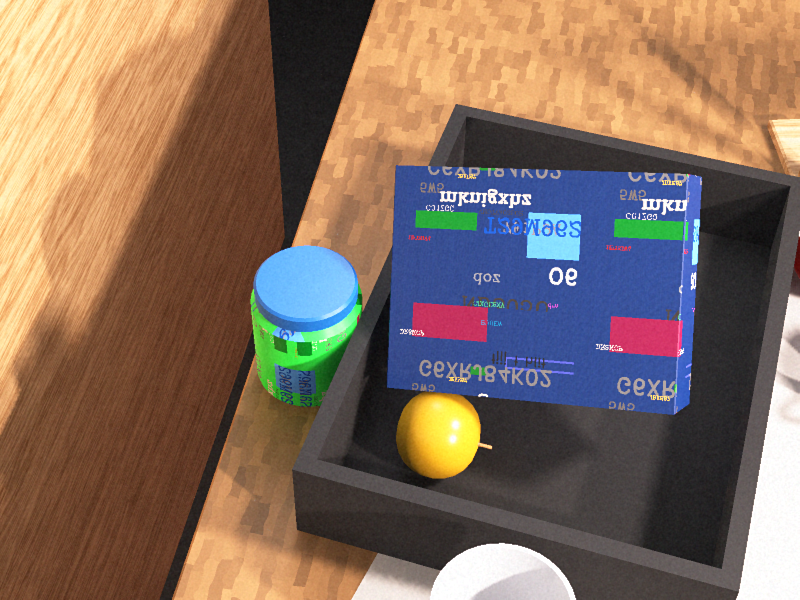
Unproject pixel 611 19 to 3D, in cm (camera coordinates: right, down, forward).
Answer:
(21.4, -28.4, 137.8)

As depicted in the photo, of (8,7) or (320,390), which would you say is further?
(8,7)

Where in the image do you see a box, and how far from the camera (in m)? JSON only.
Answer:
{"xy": [545, 285], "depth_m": 0.932}

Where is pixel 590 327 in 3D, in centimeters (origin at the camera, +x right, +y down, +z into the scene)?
(12.9, 1.9, 92.2)

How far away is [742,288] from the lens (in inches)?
44.36

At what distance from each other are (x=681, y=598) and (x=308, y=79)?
184.1 cm

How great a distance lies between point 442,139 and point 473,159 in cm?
6.2

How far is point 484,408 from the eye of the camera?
3.411ft

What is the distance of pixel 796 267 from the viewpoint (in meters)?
1.11

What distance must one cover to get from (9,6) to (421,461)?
501mm

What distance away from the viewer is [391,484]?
90.6 centimetres

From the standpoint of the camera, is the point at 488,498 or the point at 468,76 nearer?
the point at 488,498

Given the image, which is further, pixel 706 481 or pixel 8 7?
pixel 8 7

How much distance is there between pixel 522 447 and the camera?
1.02m

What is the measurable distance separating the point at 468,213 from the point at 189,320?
894 millimetres

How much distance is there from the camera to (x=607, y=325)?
36.12 inches

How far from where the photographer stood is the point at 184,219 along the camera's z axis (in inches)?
66.36

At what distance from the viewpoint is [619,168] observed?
3.764ft
